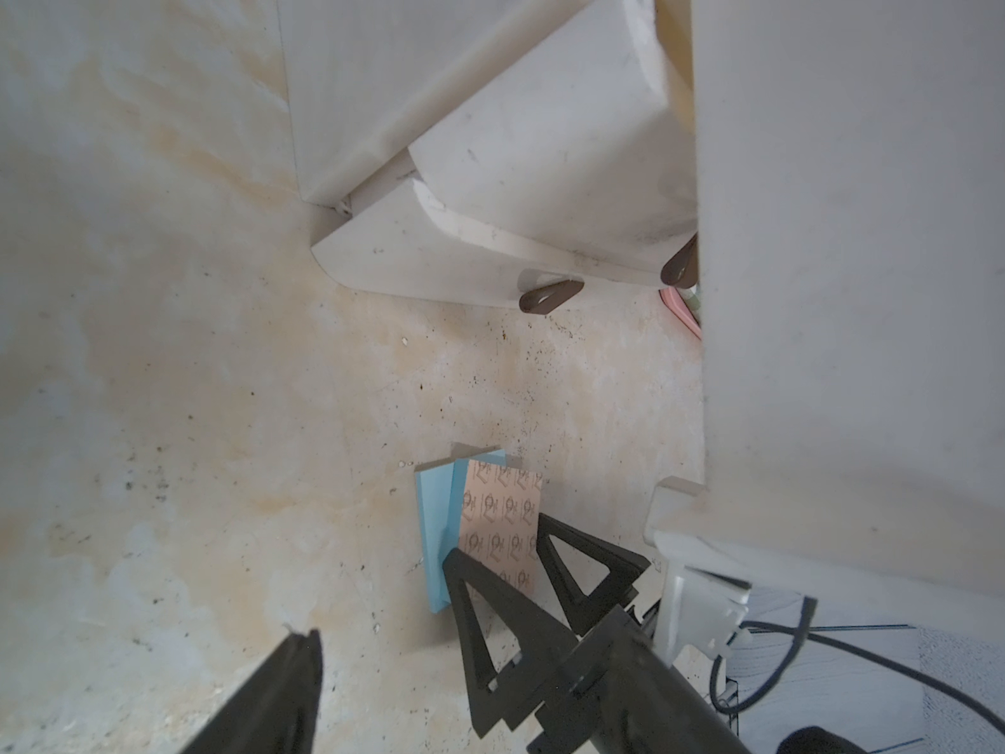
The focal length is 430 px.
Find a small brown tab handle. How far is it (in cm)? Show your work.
Location: (542, 300)
Endpoints: (520, 308), (582, 287)
Span in the image = sqrt((582 - 520)^2 + (308 - 287)^2) = 65 px
True span: about 3.8 cm
Distance = focal length * true span / span in the image = 430 * 3.8 / 65 = 25.1 cm
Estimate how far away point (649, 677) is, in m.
0.08
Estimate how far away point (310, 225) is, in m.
0.20
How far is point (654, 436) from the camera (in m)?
0.48
